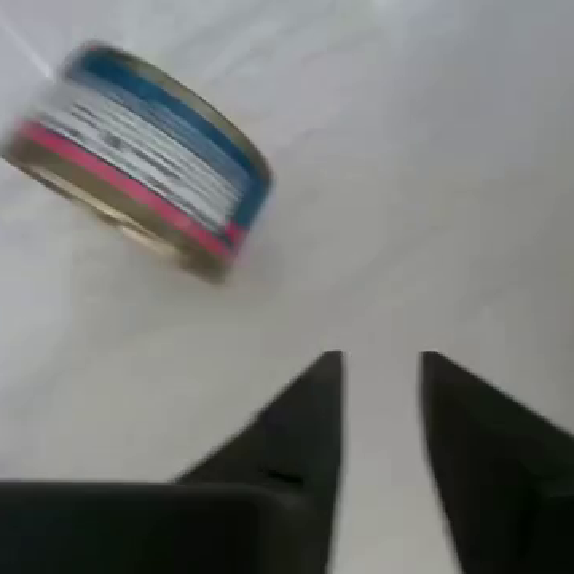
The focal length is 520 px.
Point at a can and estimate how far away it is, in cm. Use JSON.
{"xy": [120, 141], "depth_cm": 14.8}
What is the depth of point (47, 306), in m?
0.221
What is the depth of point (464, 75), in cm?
26.9
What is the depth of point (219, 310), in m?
0.245
